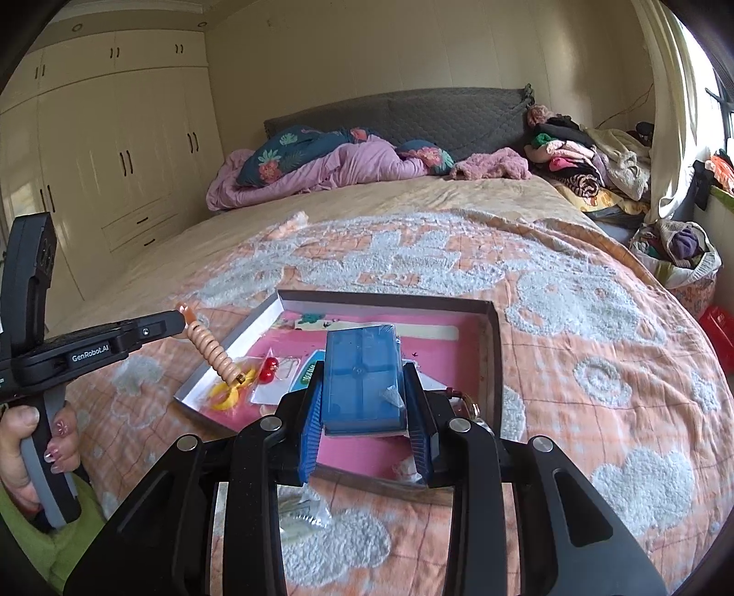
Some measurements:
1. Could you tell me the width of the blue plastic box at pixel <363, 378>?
Best guess: 3.0 cm.
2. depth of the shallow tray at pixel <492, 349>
About 26.9 cm.
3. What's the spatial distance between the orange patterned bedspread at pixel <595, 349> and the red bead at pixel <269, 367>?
About 37.8 cm, straight-line.
